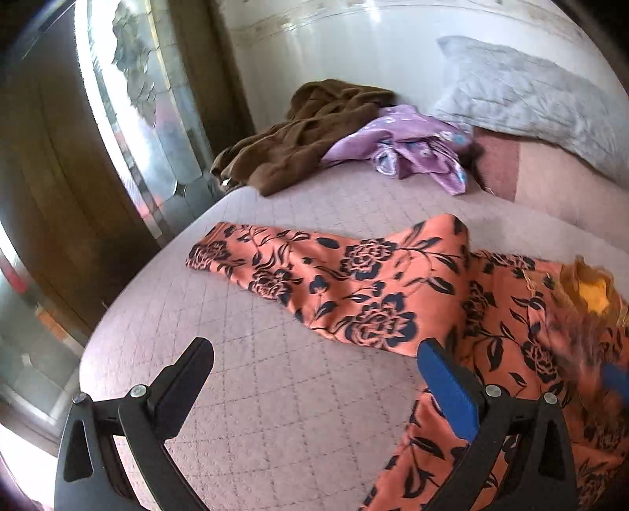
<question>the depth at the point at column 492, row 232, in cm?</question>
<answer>28.3 cm</answer>
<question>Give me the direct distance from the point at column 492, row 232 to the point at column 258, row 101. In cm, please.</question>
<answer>95.4 cm</answer>
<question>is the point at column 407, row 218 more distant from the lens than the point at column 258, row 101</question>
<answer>No</answer>
